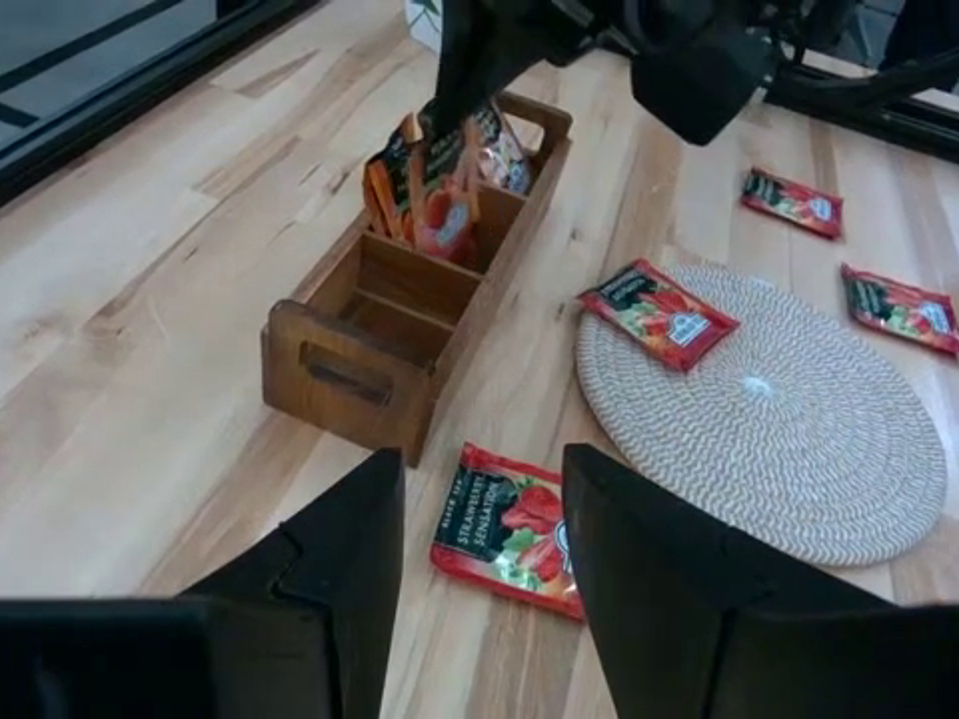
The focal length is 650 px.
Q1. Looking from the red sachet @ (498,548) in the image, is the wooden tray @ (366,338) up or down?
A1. up

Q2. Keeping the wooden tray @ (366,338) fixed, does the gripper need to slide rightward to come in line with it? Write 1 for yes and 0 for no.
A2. 0

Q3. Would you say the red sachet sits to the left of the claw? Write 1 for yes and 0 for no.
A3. 0

